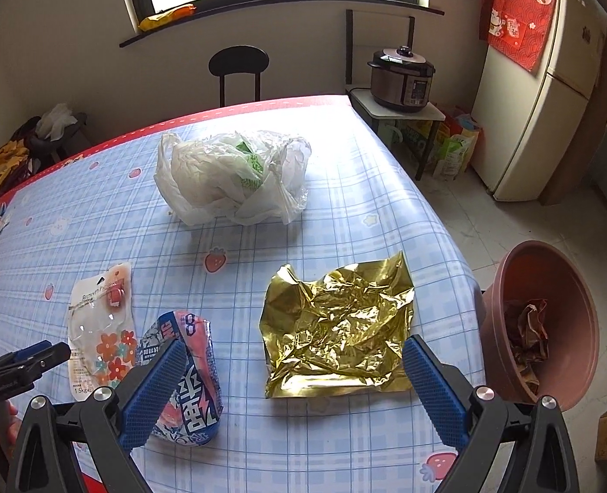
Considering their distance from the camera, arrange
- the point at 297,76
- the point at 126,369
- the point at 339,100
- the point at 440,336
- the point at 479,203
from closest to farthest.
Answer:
the point at 440,336 → the point at 126,369 → the point at 339,100 → the point at 297,76 → the point at 479,203

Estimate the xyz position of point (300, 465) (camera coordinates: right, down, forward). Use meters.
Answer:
(0.000, 0.176, 0.163)

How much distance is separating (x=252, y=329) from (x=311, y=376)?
72 mm

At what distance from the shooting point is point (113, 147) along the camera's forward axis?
0.474 metres

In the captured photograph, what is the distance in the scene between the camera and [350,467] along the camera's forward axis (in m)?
0.158

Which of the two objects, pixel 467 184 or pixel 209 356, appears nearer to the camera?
pixel 209 356

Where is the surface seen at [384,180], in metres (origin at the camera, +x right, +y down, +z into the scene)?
(0.098, -0.080, 0.305)

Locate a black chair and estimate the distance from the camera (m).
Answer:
[239, 66], 0.792 m

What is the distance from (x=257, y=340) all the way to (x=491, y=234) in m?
1.405

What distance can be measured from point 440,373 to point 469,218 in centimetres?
143.3

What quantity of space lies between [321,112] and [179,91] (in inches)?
41.09

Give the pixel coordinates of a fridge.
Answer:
(545, 94)

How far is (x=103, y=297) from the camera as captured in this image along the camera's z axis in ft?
0.814

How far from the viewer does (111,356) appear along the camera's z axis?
21.4 centimetres

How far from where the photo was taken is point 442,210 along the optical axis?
125.6cm

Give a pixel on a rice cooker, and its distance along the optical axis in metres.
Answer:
[402,79], 0.877 metres

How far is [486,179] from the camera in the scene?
4.283ft

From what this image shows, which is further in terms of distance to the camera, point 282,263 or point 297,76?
point 297,76

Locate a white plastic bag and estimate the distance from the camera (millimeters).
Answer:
[232,177], 263 millimeters

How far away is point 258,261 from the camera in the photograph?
0.907 feet

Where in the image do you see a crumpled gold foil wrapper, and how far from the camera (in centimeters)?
(337, 324), 22.0 centimeters

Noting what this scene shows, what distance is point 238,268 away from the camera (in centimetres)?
27.3

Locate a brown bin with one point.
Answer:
(549, 320)
